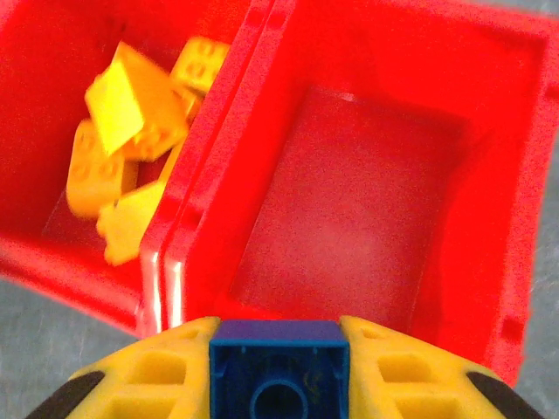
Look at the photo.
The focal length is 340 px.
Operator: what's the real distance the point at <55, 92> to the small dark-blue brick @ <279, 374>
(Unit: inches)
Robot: About 7.6 in, straight-line.
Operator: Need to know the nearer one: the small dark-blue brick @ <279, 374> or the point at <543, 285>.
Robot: Looks like the small dark-blue brick @ <279, 374>.
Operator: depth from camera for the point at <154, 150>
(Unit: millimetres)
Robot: Somewhere near 192 mm.
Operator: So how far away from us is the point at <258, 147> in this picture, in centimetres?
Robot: It's roughly 15.3 cm from the lens.
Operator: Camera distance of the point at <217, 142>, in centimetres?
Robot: Maybe 12.9 cm.
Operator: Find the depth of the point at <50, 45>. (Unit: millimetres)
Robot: 173 mm from the camera.
